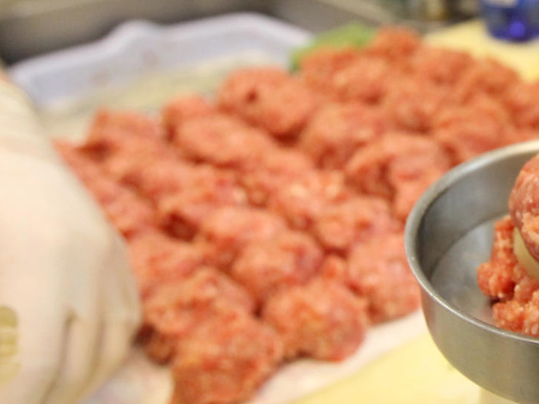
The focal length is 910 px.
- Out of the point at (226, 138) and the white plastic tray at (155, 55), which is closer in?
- the point at (226, 138)
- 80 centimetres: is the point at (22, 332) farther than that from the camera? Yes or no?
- no
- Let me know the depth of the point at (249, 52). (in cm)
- The point at (249, 52) sits about 92.9 centimetres away.
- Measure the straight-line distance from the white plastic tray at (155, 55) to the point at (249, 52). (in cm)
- Estimated: 9.4 centimetres.
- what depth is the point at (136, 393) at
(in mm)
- Depth: 453 millimetres.
